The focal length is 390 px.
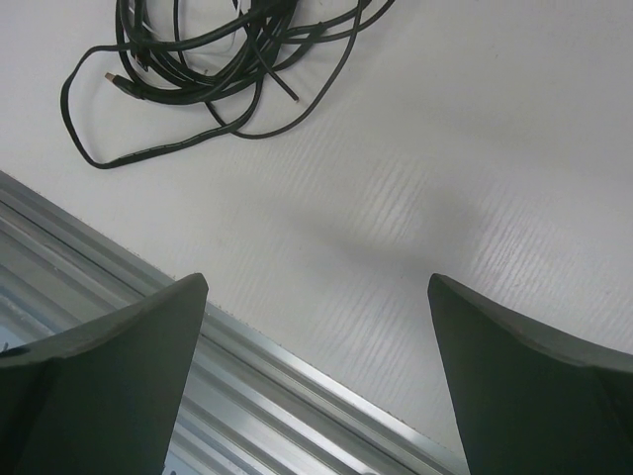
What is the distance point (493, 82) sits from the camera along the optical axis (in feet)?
0.78

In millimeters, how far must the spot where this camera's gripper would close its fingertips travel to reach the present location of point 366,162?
134

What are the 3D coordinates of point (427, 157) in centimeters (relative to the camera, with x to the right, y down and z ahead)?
(6.9, -5.0, 25.1)

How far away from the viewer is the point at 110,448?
0.275 feet

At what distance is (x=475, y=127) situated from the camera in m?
0.24

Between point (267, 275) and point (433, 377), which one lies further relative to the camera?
point (267, 275)

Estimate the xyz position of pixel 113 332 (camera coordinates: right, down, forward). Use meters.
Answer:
(-0.048, 0.023, 0.088)

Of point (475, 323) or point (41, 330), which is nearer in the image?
point (475, 323)

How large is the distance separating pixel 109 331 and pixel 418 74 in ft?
0.77

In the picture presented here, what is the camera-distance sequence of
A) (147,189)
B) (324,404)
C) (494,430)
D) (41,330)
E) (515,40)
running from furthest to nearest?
(41,330) > (147,189) > (324,404) > (515,40) > (494,430)

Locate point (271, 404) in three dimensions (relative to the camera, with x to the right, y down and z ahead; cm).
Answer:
(-3.7, 12.7, 28.8)

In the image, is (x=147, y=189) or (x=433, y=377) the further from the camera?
(x=147, y=189)

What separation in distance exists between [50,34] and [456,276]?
14.80 inches

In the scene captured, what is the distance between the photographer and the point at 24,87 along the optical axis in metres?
0.33

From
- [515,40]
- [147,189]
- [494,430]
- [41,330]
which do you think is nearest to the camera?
[494,430]

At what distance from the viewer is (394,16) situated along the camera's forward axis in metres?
0.25

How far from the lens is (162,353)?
111mm

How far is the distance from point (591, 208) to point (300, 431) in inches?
9.62

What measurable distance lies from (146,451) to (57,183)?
30.7 centimetres

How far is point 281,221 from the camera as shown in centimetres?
27.8

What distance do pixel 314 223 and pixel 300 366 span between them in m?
0.10

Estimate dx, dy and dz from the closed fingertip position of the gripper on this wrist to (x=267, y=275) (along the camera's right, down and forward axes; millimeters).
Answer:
(-37, 12, 133)

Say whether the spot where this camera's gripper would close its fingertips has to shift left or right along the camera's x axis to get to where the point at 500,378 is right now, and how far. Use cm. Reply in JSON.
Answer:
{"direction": "right", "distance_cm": 4.5}

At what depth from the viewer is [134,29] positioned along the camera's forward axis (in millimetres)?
269

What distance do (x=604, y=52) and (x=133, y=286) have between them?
361 millimetres

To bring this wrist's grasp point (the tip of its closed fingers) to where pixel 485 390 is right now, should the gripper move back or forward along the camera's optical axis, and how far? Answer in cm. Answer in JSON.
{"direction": "back", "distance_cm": 4.9}

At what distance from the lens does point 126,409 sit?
0.09m
